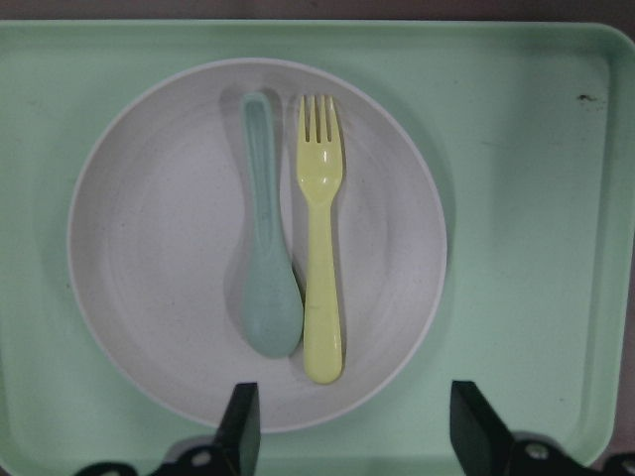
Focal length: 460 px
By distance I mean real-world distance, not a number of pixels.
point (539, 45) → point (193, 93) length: 19.2 cm
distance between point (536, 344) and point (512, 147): 12.2 cm
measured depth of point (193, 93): 24.1 cm
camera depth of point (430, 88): 26.0 cm
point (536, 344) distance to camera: 28.5 cm
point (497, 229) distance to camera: 27.4 cm
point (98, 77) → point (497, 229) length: 24.2 cm
